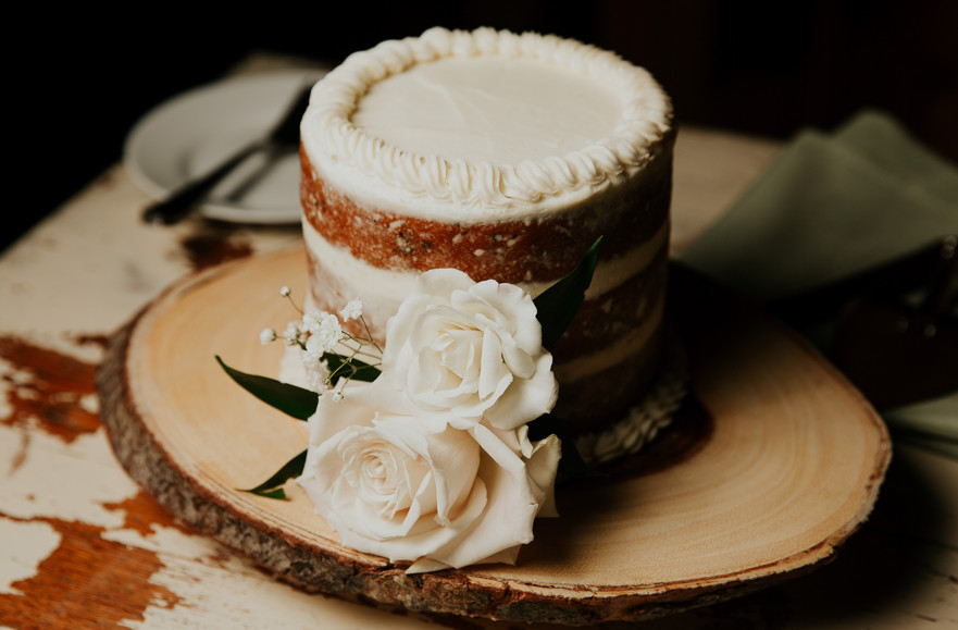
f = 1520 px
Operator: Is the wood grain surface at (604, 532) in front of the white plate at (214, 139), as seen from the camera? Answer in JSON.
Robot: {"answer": true}
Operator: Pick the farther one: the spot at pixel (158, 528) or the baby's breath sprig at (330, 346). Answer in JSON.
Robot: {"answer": "spot at pixel (158, 528)"}
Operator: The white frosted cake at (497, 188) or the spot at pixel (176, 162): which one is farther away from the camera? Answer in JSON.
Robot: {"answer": "spot at pixel (176, 162)"}
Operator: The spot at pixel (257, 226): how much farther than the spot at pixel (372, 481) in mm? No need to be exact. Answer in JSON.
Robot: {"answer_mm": 316}
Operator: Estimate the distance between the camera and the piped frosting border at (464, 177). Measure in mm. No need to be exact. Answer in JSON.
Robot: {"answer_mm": 549}
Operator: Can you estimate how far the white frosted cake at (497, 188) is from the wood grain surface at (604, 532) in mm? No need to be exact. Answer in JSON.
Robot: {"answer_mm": 137}
